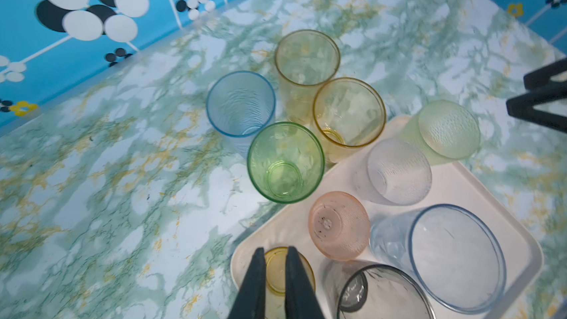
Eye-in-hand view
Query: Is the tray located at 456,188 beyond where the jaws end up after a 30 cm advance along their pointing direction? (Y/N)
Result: N
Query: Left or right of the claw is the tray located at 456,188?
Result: right
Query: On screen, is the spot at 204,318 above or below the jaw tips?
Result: below
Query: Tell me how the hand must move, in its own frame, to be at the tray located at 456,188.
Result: right: 29.1 cm; down: 14.9 cm; forward: 21.2 cm
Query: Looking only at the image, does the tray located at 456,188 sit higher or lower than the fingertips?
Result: higher
